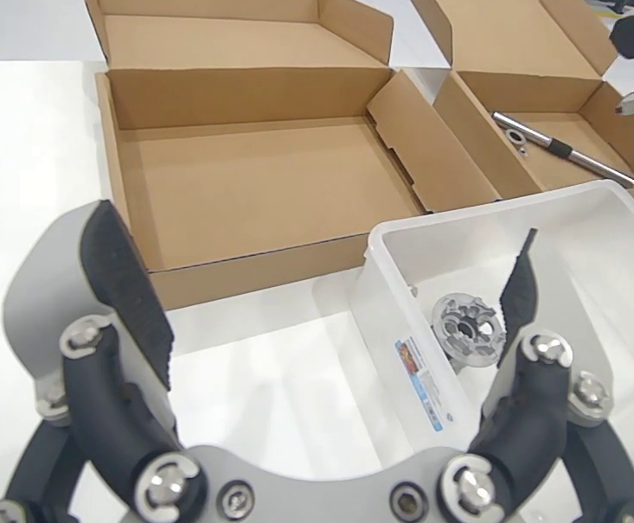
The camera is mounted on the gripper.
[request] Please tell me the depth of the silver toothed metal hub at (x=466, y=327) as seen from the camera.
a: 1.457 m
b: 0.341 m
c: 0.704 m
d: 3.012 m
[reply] b
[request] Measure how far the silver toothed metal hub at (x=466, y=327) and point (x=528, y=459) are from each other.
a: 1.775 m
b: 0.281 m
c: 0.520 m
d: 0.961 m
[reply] b
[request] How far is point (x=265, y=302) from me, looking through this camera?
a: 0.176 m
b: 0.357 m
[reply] b
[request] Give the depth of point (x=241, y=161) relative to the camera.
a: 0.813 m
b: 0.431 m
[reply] b
